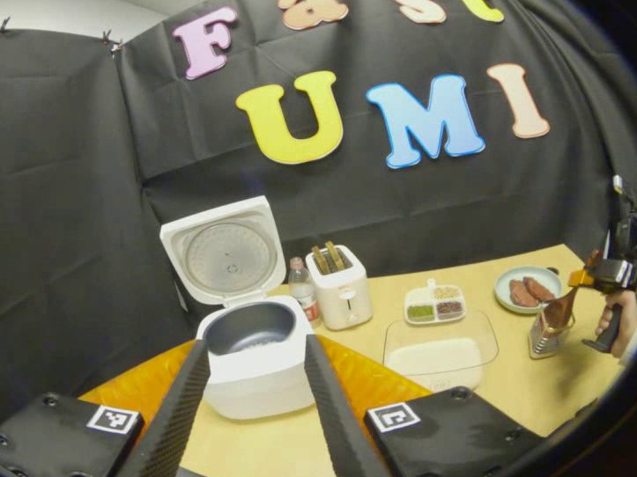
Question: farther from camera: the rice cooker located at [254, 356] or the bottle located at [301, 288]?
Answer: bottle

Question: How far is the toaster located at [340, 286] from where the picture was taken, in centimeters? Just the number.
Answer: 68.6

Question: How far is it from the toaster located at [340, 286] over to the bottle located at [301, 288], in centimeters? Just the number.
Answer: 11.4

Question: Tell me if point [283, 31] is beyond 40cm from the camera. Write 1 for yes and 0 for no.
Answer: 1

